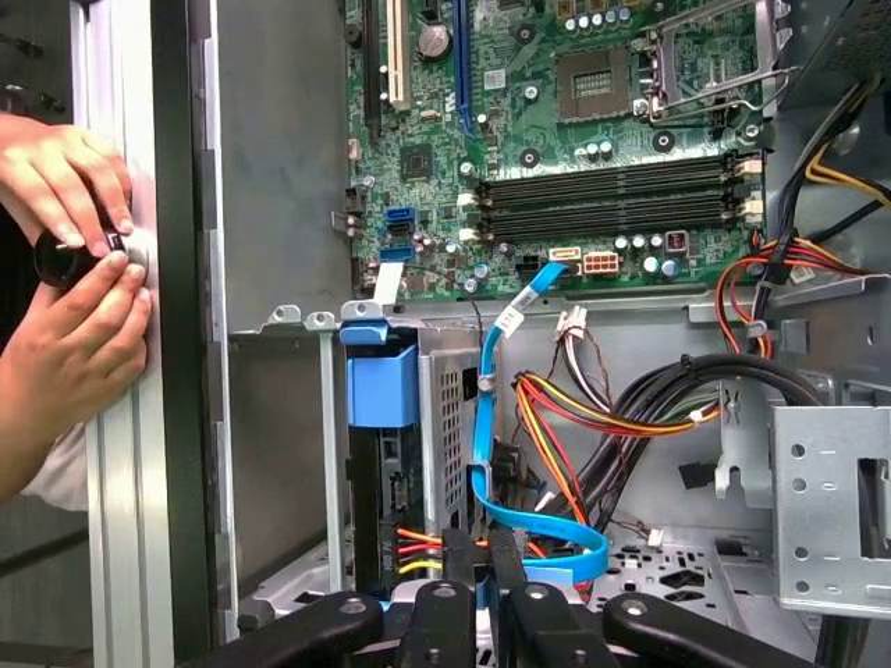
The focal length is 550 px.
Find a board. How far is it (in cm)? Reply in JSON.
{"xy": [428, 159], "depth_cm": 34.7}
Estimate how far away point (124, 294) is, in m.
0.410
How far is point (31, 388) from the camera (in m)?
0.409
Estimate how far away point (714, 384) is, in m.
0.294
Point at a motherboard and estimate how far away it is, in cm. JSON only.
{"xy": [515, 145], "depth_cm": 33.1}
